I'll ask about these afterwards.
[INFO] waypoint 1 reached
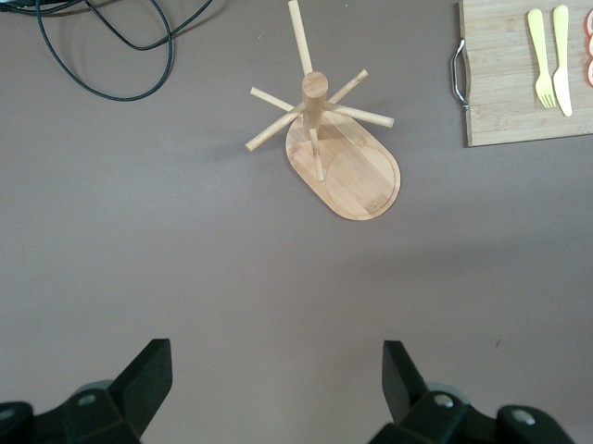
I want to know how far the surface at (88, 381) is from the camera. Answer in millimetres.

668 millimeters or so.

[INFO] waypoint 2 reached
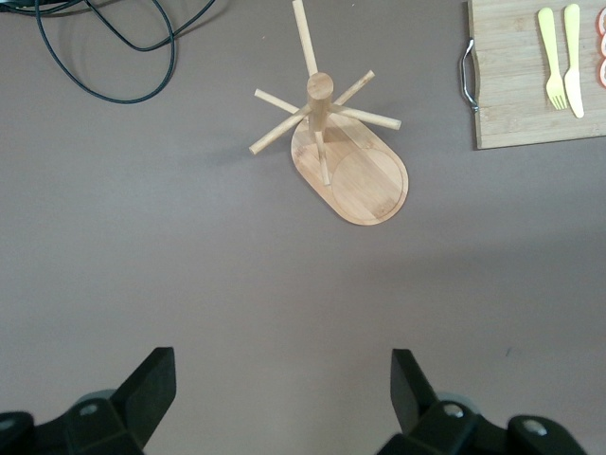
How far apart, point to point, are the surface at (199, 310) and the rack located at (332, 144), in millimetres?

That's roughly 371 millimeters.

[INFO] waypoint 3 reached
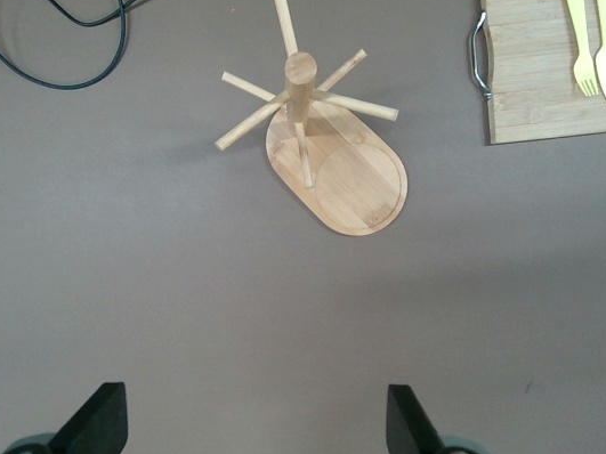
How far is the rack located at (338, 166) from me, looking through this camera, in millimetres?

Its depth is about 618 millimeters.

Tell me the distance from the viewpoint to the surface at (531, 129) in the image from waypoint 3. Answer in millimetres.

Depth: 615 millimeters.

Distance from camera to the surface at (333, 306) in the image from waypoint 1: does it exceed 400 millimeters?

Yes

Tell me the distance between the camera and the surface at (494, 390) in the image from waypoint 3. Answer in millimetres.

I'd say 653 millimeters.

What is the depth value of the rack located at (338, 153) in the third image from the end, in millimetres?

Looks like 610 millimeters.

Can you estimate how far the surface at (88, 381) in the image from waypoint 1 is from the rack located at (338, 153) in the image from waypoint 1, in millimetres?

About 625 millimeters.

